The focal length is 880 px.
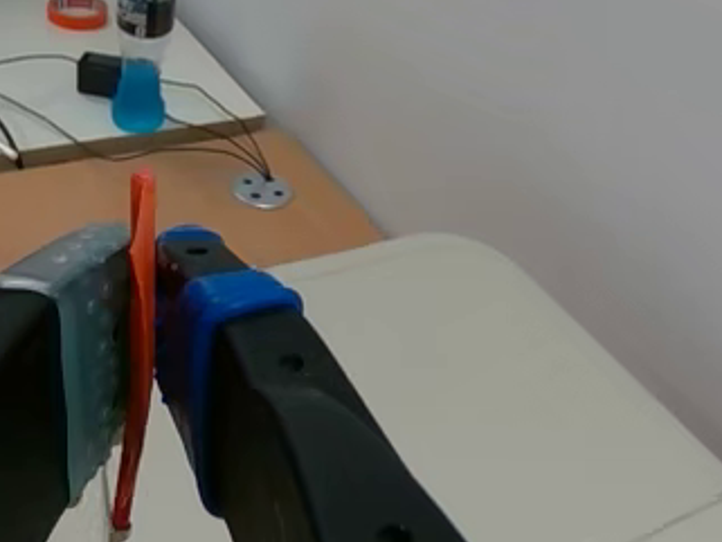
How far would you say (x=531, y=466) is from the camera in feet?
1.802

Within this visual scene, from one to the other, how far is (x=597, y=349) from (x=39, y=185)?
2.145 feet

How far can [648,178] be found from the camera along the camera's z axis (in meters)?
0.742

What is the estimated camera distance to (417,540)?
67 mm

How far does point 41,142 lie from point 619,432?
0.750m

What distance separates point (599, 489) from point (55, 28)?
40.84 inches

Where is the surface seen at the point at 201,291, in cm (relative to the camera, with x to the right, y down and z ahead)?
(-1.9, 0.2, 10.3)

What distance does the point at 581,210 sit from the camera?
2.646ft

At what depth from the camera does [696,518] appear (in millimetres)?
548

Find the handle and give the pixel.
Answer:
(142, 219)

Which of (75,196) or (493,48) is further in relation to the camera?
(75,196)

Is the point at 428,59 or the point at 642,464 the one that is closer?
the point at 642,464

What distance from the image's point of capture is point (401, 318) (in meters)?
0.622

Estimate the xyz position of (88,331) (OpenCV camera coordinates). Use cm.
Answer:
(-3.4, 0.8, 10.6)

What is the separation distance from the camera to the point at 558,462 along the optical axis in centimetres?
55.6

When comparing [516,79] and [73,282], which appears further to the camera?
[516,79]

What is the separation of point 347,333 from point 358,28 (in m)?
0.516

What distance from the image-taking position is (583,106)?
30.62 inches
